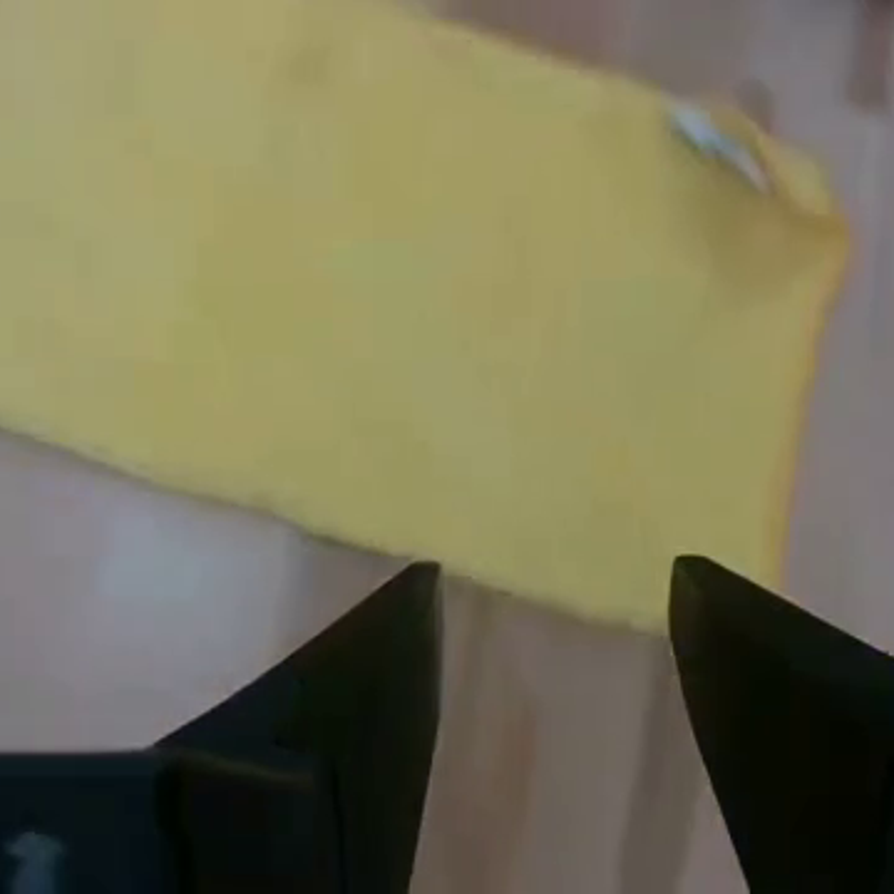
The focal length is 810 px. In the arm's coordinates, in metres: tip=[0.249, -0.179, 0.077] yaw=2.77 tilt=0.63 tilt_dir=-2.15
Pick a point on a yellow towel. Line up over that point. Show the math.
Yellow towel: pixel (309, 252)
Spot straight below the gripper: (471, 629)
Error right in the image ~ -0.042 m
Error up in the image ~ 0.094 m
Image right, in the arm's axes = (cos(yaw), sin(yaw)) = (cos(2.77), sin(2.77)) = (-0.932, 0.363)
Image up, in the arm's axes = (-sin(yaw), cos(yaw)) = (-0.363, -0.932)
Move = error right * image right + error up * image up = -0.042 * (-0.932, 0.363) + 0.094 * (-0.363, -0.932) = (0.005, -0.103) m
Goal = tip + move = (0.249, -0.179) + (0.005, -0.103) = (0.254, -0.282) m
Length of the move = sqrt(0.005**2 + (-0.103)**2) = 0.103 m
Lined up before moving (within 0.02 m)? 0.103 >= 0.02, so no
